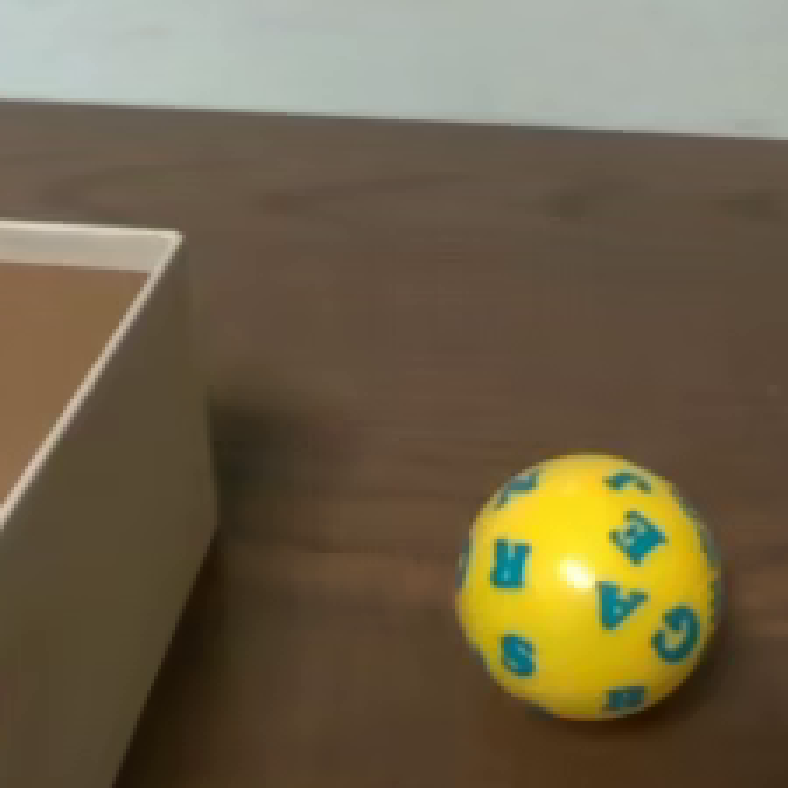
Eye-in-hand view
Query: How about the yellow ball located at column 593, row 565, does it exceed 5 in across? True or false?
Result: false
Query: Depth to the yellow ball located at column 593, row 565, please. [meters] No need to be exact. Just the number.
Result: 0.26
